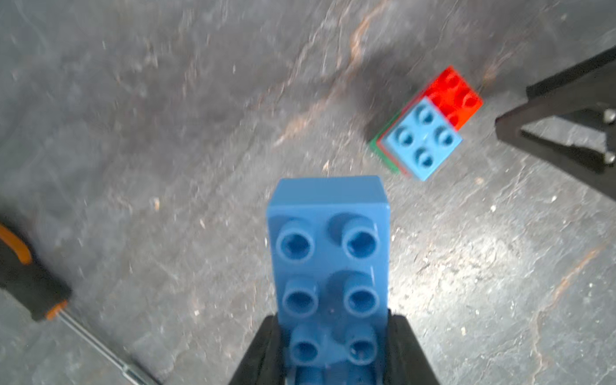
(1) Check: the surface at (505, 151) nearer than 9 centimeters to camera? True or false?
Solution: False.
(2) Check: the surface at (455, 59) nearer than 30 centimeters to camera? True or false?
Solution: True.
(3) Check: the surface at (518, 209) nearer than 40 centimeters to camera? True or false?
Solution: True.
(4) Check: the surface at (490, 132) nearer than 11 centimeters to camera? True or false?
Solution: False.
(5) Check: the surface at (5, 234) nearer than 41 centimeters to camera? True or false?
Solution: True.
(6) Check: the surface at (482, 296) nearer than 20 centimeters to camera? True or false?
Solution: False.
